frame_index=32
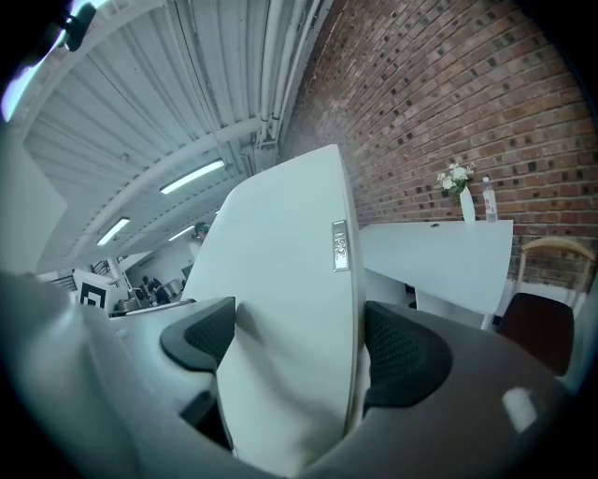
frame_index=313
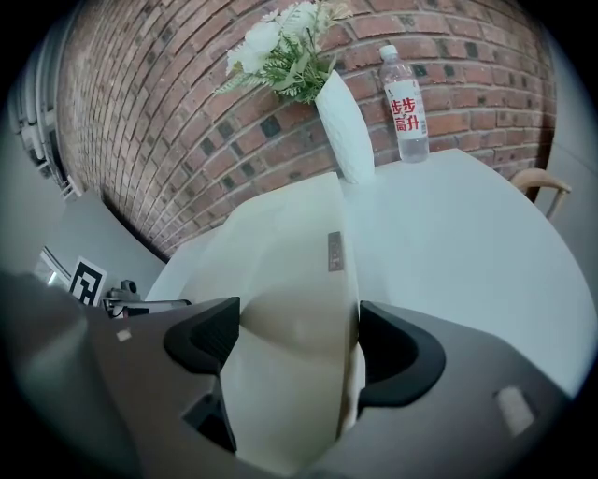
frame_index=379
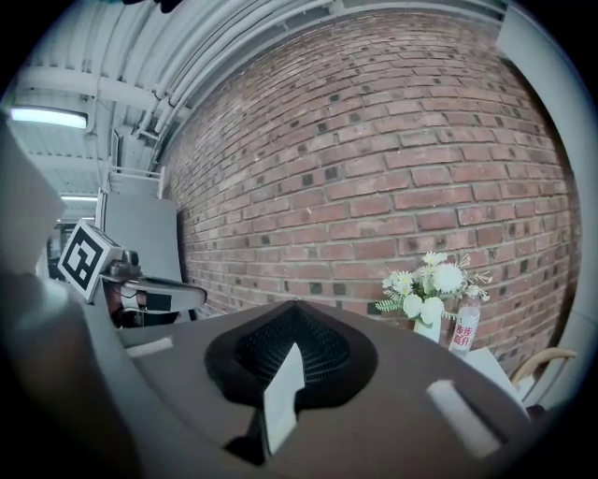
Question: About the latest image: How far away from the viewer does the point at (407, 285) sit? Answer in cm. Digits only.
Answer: 22.6

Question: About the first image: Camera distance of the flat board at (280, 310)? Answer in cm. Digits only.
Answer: 8.0

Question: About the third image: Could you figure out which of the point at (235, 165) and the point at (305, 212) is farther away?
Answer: point at (235, 165)

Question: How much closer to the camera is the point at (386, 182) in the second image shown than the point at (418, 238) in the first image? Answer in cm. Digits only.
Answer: 47.5

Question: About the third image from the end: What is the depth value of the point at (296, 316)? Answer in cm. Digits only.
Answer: 7.5

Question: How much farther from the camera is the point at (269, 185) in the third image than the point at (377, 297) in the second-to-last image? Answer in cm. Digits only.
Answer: 37.3

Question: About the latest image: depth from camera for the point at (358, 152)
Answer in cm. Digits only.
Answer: 36.4

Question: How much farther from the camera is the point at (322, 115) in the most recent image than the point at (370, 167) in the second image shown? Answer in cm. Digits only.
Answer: 16.5

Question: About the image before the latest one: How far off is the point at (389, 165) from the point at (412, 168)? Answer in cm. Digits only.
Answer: 5.3

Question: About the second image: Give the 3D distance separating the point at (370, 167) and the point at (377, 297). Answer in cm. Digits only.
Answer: 22.7

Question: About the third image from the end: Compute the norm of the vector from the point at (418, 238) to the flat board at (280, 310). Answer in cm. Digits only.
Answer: 96.6

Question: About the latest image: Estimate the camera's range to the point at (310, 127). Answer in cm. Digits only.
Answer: 42.7

